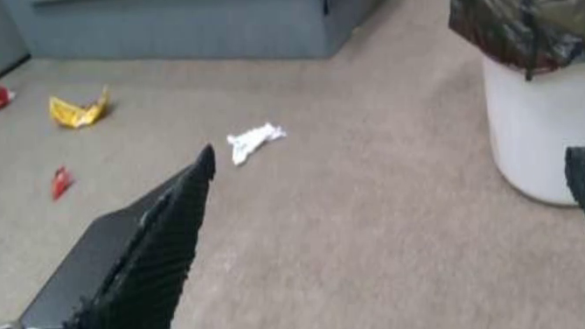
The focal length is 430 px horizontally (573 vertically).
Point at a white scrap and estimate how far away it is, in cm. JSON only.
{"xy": [246, 144], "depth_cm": 86.5}
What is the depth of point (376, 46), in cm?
105.6
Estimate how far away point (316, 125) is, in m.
0.871
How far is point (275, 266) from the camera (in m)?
0.626
